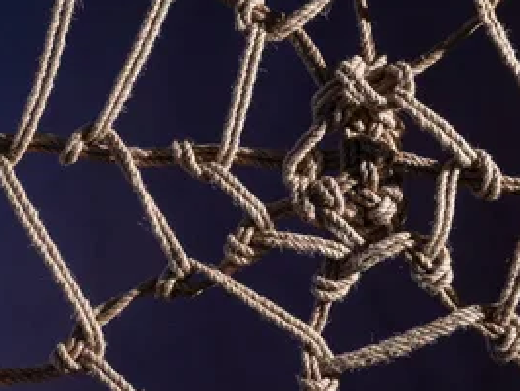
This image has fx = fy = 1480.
(1) camera to the central knot cluster near [360, 149] distance pls
Solution: approx. 84.2 cm
(2) Let me check the distance from the central knot cluster near [360, 149] to point [315, 366].
Solution: approx. 12.7 cm
(3) Is it more than 200 cm from the camera to point [374, 153]? Yes or no?
Solution: no
(4) distance camera point [423, 251]
Solution: approx. 83.8 cm
